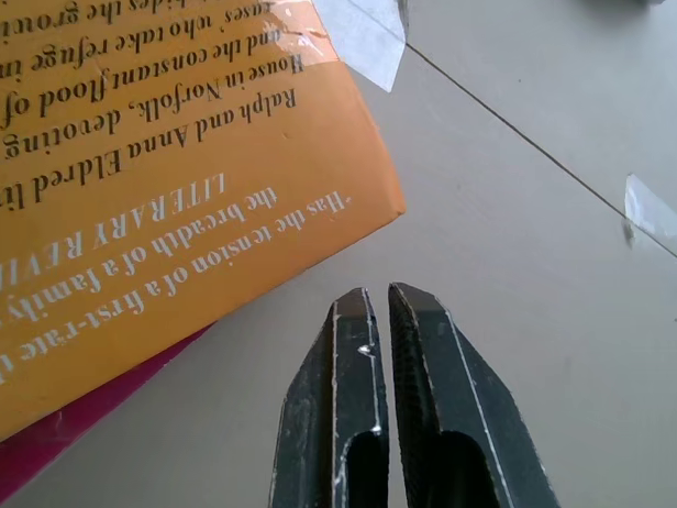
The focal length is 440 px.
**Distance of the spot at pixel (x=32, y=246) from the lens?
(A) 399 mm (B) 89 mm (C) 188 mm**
B

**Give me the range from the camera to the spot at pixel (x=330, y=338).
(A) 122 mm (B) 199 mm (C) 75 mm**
C

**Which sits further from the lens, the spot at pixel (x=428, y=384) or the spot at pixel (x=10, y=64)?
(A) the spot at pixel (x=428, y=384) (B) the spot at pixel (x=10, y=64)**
B

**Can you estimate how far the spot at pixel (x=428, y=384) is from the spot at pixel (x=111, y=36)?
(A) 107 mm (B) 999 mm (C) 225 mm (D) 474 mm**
A

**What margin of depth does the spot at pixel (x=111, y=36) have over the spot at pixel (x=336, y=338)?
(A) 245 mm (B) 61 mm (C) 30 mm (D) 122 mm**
C

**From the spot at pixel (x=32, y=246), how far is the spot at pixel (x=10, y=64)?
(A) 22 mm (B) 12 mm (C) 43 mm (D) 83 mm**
C

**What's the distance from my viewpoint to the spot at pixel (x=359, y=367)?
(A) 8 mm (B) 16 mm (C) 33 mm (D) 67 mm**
D

